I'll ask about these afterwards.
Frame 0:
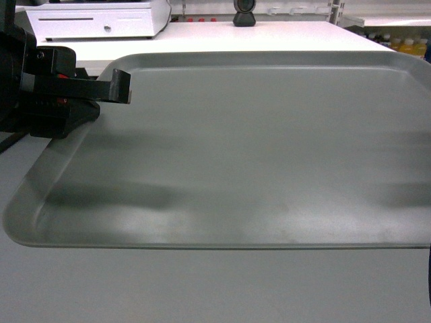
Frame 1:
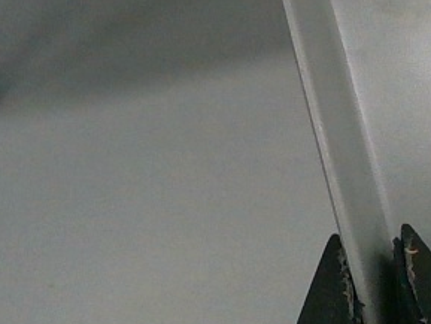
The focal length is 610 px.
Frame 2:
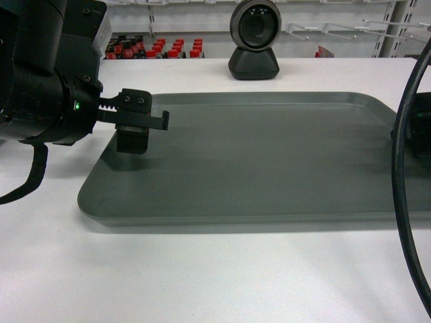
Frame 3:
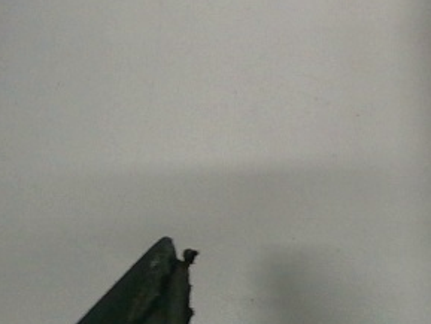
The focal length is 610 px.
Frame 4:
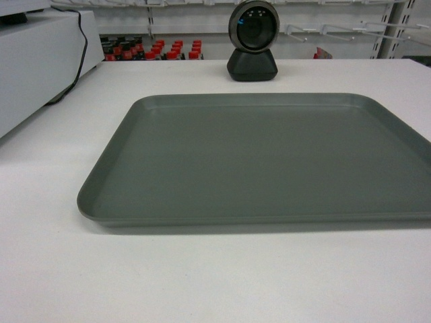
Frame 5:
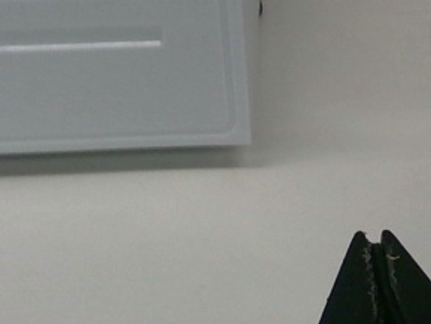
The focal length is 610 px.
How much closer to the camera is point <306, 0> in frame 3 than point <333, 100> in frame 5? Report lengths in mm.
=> 171 millimetres.
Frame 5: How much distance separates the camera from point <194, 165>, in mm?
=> 289 millimetres.
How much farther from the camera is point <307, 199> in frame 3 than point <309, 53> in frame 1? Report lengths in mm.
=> 31 millimetres.
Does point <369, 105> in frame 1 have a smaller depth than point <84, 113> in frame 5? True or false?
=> True.
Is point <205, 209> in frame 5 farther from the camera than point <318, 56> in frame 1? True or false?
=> True.
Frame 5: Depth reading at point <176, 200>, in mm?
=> 268 millimetres.
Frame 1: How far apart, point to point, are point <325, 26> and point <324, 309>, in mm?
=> 56 millimetres.
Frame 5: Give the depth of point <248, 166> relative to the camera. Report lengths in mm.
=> 285 millimetres.
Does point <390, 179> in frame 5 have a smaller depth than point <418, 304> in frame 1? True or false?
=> False.
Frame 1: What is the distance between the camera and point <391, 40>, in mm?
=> 110 millimetres.
